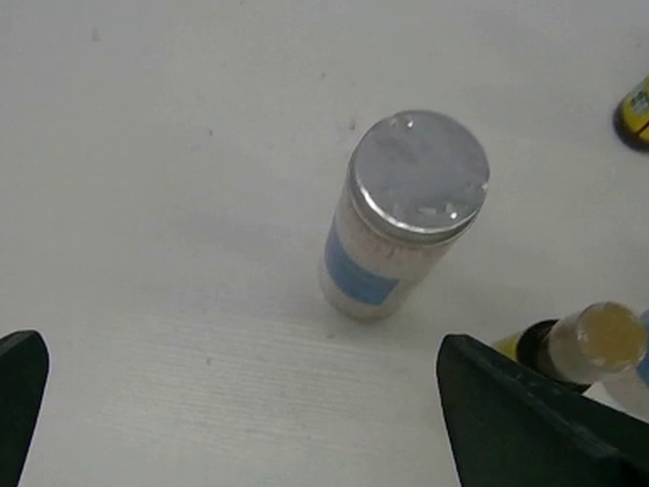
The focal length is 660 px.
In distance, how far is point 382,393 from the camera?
388 mm

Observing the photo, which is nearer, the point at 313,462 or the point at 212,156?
the point at 313,462

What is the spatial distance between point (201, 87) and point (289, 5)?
0.09m

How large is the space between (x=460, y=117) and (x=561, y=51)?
9.6 centimetres

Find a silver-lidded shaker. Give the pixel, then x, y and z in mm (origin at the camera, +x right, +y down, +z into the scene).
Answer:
[401,212], at (30, -12, 268)

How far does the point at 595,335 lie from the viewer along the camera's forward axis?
10.06 inches

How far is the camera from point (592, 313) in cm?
25.9

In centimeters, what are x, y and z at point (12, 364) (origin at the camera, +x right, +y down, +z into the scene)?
(-6.1, 2.4, 12.4)

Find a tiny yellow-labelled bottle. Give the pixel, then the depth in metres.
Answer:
(587, 340), 0.255 metres

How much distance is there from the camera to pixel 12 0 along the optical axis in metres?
0.46

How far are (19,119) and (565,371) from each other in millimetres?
361

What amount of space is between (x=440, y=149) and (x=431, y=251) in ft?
0.14

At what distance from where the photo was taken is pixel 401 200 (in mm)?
270

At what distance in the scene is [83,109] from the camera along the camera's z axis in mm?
432

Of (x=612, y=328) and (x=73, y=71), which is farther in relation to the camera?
(x=73, y=71)

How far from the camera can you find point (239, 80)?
0.45 metres

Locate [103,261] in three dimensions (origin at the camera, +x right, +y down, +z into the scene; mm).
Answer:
(-136, 11, 397)

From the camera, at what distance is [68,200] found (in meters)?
0.41
